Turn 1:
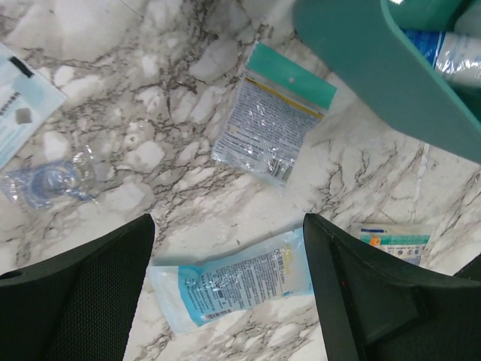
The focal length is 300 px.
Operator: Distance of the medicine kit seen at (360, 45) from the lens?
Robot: 5.9 in
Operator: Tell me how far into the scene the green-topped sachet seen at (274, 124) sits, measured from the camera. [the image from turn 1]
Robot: 9.2 in
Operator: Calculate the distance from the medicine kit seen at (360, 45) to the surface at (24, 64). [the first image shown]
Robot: 8.7 in
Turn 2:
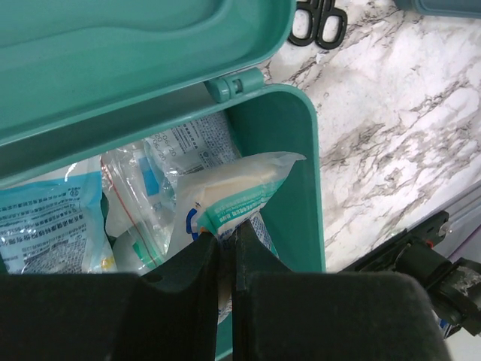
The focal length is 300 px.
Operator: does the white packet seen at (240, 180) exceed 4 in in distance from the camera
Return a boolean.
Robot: true
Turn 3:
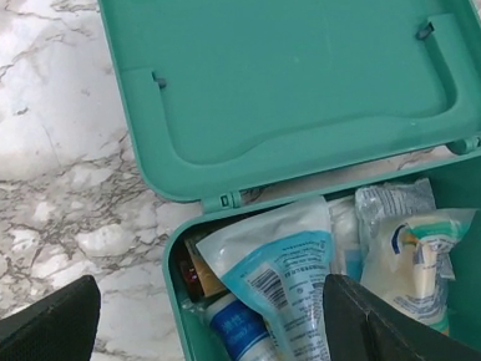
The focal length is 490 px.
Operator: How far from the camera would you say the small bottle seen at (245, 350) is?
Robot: 12.4 in
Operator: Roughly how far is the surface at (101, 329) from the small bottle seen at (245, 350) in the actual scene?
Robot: 4.2 in
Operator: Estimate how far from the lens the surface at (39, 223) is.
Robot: 13.5 in
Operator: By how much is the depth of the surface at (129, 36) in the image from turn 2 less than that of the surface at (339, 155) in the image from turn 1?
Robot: 6.2 in
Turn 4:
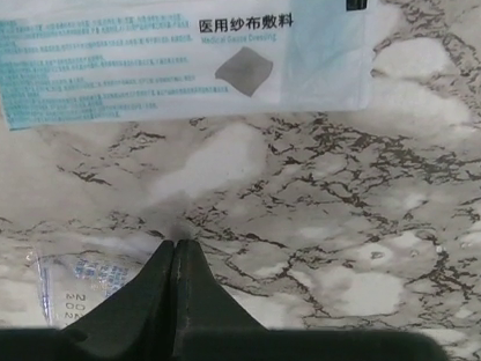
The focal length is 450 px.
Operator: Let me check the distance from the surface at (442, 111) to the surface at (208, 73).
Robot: 2.5 in
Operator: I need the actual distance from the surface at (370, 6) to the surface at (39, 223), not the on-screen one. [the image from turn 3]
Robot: 10.5 in
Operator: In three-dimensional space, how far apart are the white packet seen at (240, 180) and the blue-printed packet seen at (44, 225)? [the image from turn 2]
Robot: 4.0 in
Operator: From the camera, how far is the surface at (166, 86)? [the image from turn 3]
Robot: 11.2 in
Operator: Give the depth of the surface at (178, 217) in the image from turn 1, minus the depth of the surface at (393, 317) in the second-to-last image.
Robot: 6.5 in
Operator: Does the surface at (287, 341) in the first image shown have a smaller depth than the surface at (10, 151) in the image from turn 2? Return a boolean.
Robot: false
